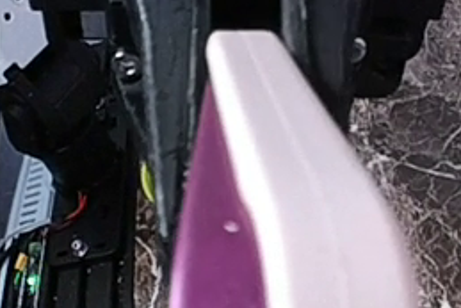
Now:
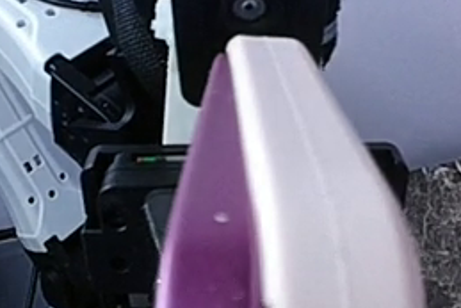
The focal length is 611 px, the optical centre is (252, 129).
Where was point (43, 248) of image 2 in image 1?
[3, 79]
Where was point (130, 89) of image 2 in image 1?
moved
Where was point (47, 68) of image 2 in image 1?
moved
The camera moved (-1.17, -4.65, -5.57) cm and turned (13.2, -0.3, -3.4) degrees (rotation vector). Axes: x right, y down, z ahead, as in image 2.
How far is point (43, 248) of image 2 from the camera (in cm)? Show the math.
Same point in image 1: (3, 79)
Lens distortion: too large to triangulate
Depth: about 47.2 cm
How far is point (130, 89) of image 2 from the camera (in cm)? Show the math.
Same point in image 1: it moved, so can't triangulate
Depth: about 28.4 cm
